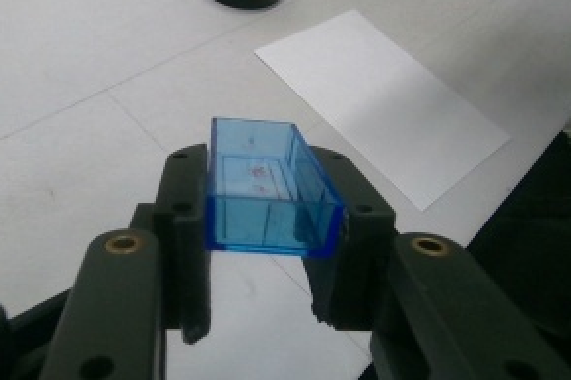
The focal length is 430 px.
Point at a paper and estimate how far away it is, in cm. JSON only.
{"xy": [416, 128], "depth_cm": 26.8}
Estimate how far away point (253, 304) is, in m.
0.189
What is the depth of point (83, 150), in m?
0.215
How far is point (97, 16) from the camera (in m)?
0.269
